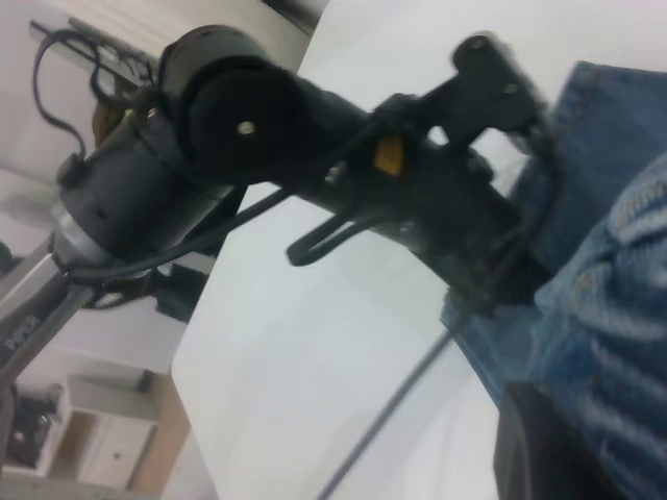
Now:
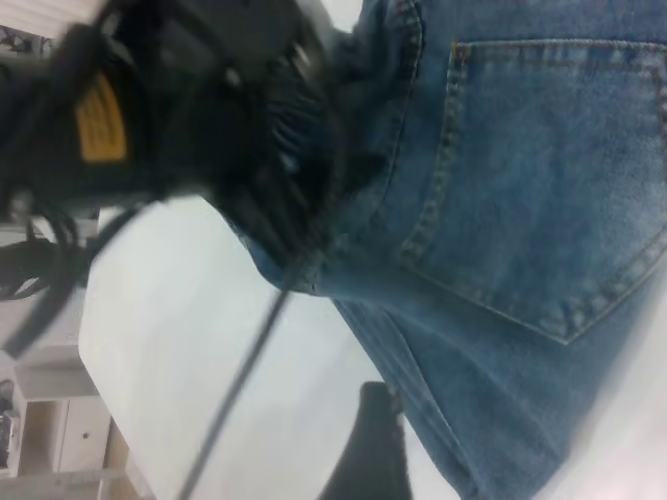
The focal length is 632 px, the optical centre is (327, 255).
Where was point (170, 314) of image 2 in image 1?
[286, 354]
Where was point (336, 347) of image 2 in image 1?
[477, 423]
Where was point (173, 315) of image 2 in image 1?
[289, 356]
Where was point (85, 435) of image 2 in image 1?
[117, 456]
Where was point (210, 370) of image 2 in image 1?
[322, 417]
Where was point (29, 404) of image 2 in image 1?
[73, 413]
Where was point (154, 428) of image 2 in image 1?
[246, 461]
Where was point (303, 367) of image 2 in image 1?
[434, 435]
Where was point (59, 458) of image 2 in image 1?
[88, 470]
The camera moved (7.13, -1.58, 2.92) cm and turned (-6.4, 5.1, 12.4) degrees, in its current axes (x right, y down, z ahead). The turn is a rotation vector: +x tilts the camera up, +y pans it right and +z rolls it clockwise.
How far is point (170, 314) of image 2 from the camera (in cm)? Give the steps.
Match in image 1: (286, 354)
Lens distortion: small
With the camera's turn undone = (286, 354) rotated by (6.4, -5.1, -12.4) degrees = (245, 296)
Parallax in x = 245 - 170 = 75 px
Pixels from centre = 245 - 327 = -82 px
Depth = (focal length * move right - pixels from centre * move ahead) / parallax = (632 * 7.13 - (-82) * 2.92) / 75 = (4506.16 - (-239.44)) / 75 = 4745.6 / 75 = 63.3 cm
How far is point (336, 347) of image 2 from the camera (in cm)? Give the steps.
Match in image 1: (477, 423)
Lens distortion: small
With the camera's turn undone = (477, 423) rotated by (6.4, -5.1, -12.4) degrees = (440, 319)
Parallax in x = 440 - 336 = 104 px
Pixels from centre = 440 - 327 = 113 px
Depth = (focal length * move right - pixels from centre * move ahead) / parallax = (632 * 7.13 - 113 * 2.92) / 104 = (4506.16 - 329.96) / 104 = 4176.2 / 104 = 40.2 cm
